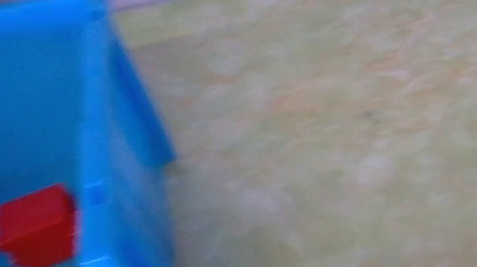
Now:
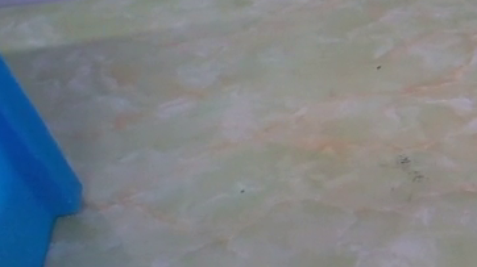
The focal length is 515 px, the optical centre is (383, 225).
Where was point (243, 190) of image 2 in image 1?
[273, 138]
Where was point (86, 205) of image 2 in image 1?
[178, 156]
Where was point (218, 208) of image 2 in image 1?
[260, 150]
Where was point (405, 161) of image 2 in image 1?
[368, 113]
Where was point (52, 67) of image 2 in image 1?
hidden
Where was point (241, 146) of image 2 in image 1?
[266, 112]
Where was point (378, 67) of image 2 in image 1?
[345, 53]
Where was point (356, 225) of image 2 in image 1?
[343, 152]
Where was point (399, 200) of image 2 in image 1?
[367, 136]
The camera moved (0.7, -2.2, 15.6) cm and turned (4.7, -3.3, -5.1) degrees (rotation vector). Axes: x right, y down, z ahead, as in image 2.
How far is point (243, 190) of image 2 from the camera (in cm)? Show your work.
Match in image 1: (273, 138)
Lens distortion: small
Without the rotation = (273, 138) rotated by (-4.7, 3.3, 5.1) degrees = (311, 174)
Parallax in x = 311 − 243 = 68 px
Pixels from centre = 311 − 383 = -72 px
Depth = (focal length × move right − pixels from centre × move ahead) ÷ parallax = (515 × 0.7 − (-72) × 15.6) ÷ 68 = (360.5 − (-1123.2)) ÷ 68 = 1483.7 ÷ 68 = 21.8 cm
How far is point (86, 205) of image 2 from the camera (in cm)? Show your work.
Match in image 1: (178, 156)
Lens distortion: small
Without the rotation = (178, 156) rotated by (-4.7, 3.3, 5.1) degrees = (218, 183)
Parallax in x = 218 − 86 = 132 px
Pixels from centre = 218 − 383 = -165 px
Depth = (focal length × move right − pixels from centre × move ahead) ÷ parallax = (515 × 0.7 − (-165) × 15.6) ÷ 132 = (360.5 − (-2574)) ÷ 132 = 2934.5 ÷ 132 = 22.2 cm
